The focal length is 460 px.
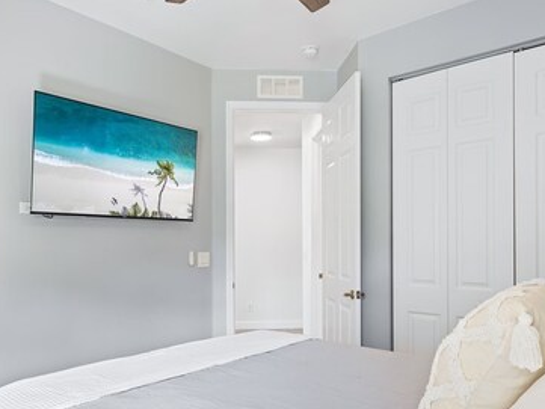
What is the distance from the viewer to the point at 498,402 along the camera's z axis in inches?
32.6

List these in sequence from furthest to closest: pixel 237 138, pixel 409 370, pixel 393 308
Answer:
1. pixel 237 138
2. pixel 393 308
3. pixel 409 370

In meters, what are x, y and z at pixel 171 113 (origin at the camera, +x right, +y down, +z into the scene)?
(-0.74, -0.65, 3.40)

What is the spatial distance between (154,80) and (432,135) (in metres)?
1.90

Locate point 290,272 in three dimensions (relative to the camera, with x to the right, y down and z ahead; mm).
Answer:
(247, 968, 6452)

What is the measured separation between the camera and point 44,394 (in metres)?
1.22

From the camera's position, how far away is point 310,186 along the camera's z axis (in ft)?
17.3

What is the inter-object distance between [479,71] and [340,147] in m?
0.94

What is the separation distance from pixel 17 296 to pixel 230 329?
166 cm

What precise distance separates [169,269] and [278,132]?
2.81 m

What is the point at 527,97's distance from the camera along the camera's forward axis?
2.63m

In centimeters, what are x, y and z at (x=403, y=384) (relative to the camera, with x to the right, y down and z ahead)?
(41, 57, 143)

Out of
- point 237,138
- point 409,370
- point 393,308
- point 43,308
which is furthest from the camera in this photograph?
point 237,138

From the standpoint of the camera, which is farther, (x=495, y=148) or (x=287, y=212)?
(x=287, y=212)

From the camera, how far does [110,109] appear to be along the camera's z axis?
115 inches

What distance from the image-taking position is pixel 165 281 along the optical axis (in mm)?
3274

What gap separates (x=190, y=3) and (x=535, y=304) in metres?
2.49

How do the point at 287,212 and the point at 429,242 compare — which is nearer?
the point at 429,242

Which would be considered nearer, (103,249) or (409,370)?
(409,370)

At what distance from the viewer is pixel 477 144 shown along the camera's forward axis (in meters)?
2.78

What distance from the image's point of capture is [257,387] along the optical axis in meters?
1.38

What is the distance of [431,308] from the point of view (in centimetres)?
285

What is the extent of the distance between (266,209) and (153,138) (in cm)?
349
